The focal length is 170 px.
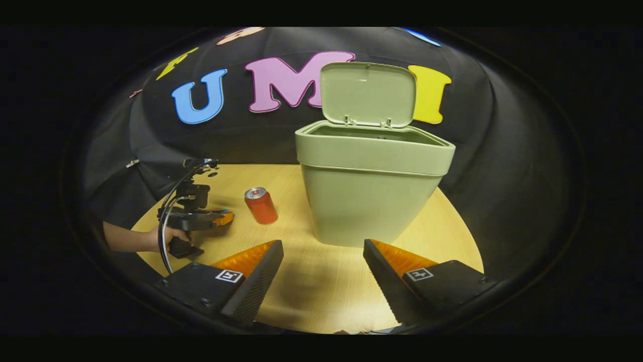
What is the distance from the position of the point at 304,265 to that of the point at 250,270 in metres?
0.260

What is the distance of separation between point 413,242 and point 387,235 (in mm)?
126

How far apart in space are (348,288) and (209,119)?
83.3 cm

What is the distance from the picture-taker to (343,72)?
250 millimetres

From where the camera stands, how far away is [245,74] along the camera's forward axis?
0.374 metres

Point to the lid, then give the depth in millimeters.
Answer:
(368, 93), 275 millimeters

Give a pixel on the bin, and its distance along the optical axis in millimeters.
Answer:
(372,201), 214 millimeters

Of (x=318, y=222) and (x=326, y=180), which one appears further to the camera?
(x=318, y=222)

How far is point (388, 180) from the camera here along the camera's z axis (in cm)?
18.1

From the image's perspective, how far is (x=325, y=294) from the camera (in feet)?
0.795

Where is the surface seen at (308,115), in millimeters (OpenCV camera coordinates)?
(-48, -281, 511)

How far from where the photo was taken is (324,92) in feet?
0.947

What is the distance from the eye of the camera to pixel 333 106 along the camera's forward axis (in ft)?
1.013

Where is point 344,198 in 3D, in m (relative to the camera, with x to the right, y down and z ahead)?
(0.032, 0.022, 0.222)

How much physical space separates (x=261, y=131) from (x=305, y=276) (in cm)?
60.0

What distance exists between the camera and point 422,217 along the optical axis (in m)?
0.396

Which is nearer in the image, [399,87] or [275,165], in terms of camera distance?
[399,87]

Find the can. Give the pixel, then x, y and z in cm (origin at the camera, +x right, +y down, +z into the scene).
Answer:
(261,205), at (-15.3, 5.9, 38.3)

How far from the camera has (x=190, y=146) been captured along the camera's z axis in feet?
2.157

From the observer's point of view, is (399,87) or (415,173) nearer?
(415,173)
